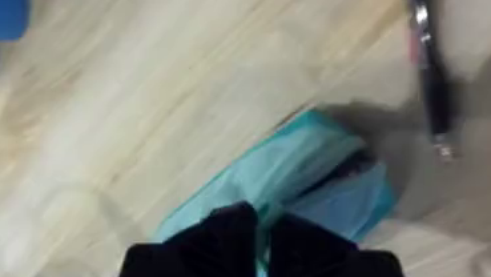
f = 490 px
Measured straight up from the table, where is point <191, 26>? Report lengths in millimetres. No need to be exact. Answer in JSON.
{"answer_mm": 0}
